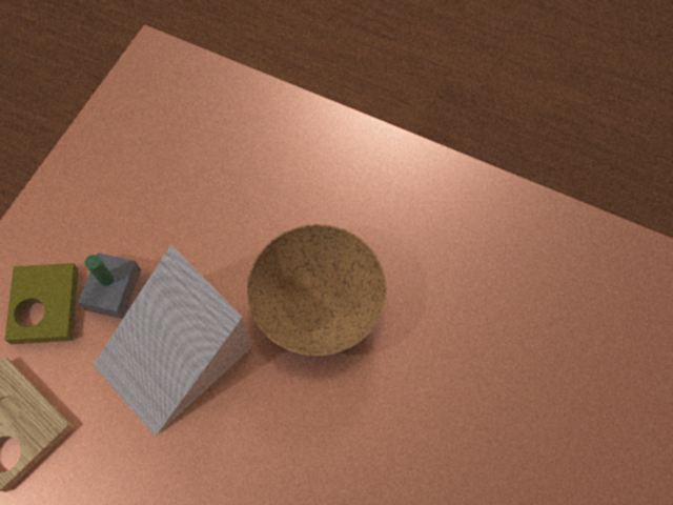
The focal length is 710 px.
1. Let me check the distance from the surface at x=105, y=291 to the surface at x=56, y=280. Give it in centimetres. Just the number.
6.3
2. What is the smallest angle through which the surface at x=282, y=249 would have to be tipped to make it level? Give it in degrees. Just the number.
57
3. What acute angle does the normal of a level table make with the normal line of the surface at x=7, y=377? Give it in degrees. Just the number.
0
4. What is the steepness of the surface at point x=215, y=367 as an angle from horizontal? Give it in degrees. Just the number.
90
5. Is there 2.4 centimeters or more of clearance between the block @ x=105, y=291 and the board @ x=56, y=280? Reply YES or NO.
NO
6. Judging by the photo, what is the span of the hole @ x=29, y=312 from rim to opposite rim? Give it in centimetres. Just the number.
3.3
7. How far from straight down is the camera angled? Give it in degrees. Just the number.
23
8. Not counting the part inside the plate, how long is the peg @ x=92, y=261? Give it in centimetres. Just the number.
5.0
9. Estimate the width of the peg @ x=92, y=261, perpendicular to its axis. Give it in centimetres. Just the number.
1.6
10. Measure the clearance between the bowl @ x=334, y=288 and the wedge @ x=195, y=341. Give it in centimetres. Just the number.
1.3
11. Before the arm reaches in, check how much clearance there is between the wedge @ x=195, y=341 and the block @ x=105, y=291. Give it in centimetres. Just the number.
1.8
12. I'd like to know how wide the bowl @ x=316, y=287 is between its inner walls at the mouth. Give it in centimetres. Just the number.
14.3
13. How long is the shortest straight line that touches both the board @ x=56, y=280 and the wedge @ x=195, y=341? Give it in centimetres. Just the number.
3.7
